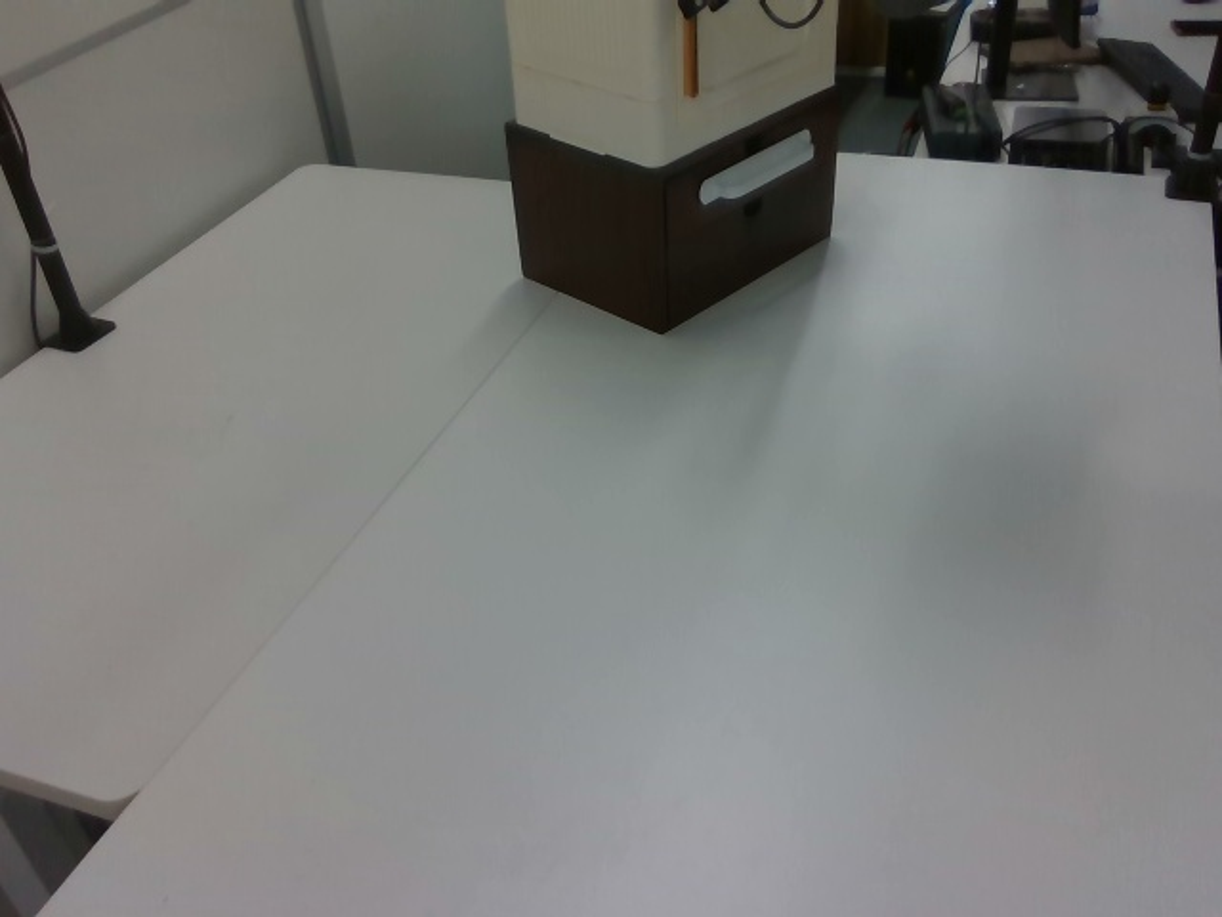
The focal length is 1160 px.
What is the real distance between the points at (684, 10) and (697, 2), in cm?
1.9
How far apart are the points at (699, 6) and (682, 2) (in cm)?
1.8
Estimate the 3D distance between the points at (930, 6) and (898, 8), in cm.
2.6
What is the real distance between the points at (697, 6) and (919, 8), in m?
0.29
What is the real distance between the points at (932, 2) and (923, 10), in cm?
1.1
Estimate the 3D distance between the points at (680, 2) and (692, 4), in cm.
1.5
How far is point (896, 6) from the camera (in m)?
0.97
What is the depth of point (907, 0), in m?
0.96
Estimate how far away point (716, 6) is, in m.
1.24
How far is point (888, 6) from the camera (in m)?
0.98
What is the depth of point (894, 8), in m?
0.98
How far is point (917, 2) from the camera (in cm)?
96.4
